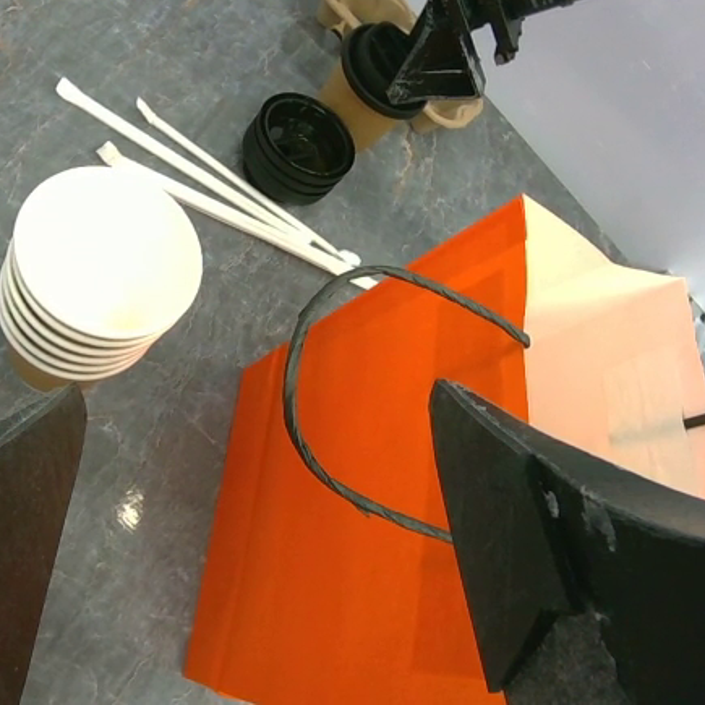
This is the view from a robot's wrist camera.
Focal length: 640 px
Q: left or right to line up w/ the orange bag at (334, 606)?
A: right
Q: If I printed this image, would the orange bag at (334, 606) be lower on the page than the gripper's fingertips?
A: yes
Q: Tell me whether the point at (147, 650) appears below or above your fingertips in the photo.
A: below
